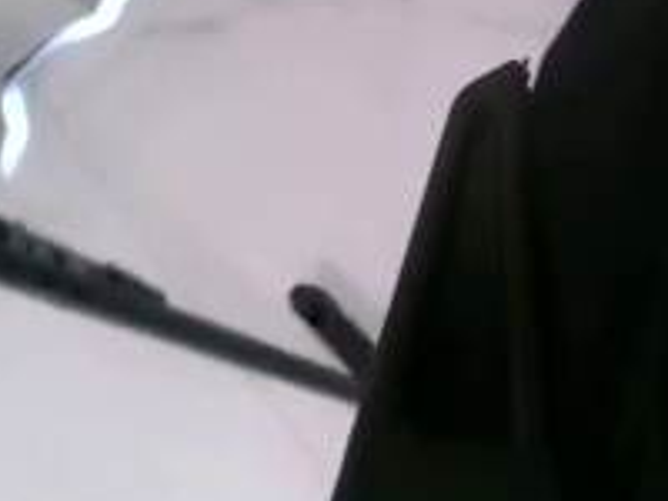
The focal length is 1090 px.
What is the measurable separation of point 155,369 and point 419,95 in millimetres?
438

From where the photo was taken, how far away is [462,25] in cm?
126.2

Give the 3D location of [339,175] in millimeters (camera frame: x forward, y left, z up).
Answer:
(1276, -8, 89)

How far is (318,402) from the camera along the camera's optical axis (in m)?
1.21

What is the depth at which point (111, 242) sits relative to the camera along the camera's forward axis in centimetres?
138.9

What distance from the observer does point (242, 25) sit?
1400mm

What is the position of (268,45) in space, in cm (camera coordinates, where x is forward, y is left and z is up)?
(137.4, 8.0, 26.0)

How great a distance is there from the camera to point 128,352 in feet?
4.36

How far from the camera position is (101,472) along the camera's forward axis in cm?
129.8

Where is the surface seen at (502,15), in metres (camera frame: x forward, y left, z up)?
(1.242, -0.197, 0.274)

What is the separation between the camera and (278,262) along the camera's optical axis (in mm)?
1279

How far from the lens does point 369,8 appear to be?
132.4 cm

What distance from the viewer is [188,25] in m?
1.43
